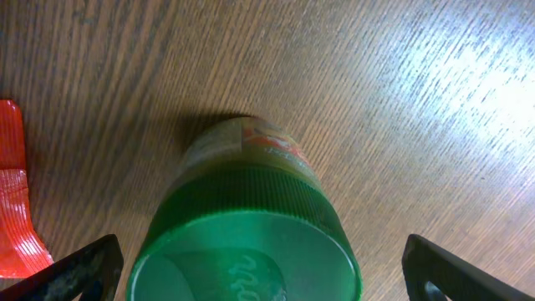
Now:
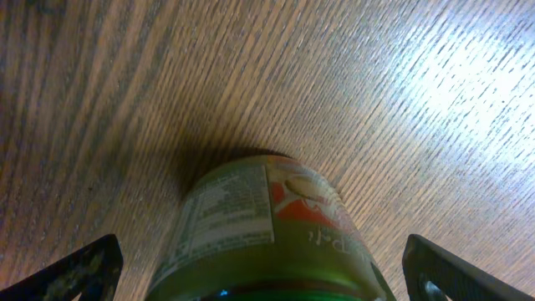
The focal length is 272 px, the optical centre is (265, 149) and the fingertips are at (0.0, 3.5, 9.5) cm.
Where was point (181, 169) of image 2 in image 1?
[183, 132]
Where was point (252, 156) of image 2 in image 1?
[234, 118]
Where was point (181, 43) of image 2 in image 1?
[179, 39]
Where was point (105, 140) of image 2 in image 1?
[126, 113]
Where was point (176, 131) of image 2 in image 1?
[178, 103]
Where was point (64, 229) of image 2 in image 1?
[96, 185]
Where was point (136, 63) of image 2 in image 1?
[148, 54]
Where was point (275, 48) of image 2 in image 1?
[245, 38]
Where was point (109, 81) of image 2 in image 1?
[128, 68]
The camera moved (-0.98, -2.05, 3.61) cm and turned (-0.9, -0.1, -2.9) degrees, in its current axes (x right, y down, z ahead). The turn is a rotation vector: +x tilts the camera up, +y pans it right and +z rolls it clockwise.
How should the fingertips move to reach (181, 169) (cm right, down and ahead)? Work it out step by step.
In image 1: (183, 132)
Lens distortion: small
Corrected for the turn = (183, 132) rotated by (0.9, 0.1, 2.9) degrees = (184, 124)
Shift in y = 124 - 169 = -45 px
Pixels from centre = 124 - 149 = -25 px
Depth = (focal length * move down - pixels from centre * move ahead) / shift = (272 * (-2.05) - (-25) * 3.61) / (-45) = (-557.6 - (-90.25)) / (-45) = -467.35 / (-45) = 10.4 cm
Right of the camera = (x - centre x) * depth / focal length = (181 - 265) * 10.4 / 272 = -3.2 cm
Down from the camera = (y - centre y) * depth / focal length = (169 - 149) * 10.4 / 272 = 0.8 cm
Offset = (right, down, depth) - fingertips = (-3.2, 0.8, 10.4) - (0.0, 3.5, 9.5) = (-3.2, -2.7, 0.9) cm
Is that point where the fingertips would close? no
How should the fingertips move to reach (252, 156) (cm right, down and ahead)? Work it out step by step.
In image 1: (234, 118)
Lens distortion: small
Corrected for the turn = (234, 118) rotated by (0.9, 0.1, 2.9) degrees = (236, 112)
Shift in y = 112 - 156 = -44 px
Pixels from centre = 112 - 149 = -37 px
Depth = (focal length * move down - pixels from centre * move ahead) / shift = (272 * (-2.05) - (-37) * 3.61) / (-44) = (-557.6 - (-133.57)) / (-44) = -424.03 / (-44) = 9.6 cm
Right of the camera = (x - centre x) * depth / focal length = (252 - 265) * 9.6 / 272 = -0.5 cm
Down from the camera = (y - centre y) * depth / focal length = (156 - 149) * 9.6 / 272 = 0.2 cm
Offset = (right, down, depth) - fingertips = (-0.5, 0.2, 9.6) - (0.0, 3.5, 9.5) = (-0.5, -3.3, 0.1) cm
Is that point where the fingertips would close? no
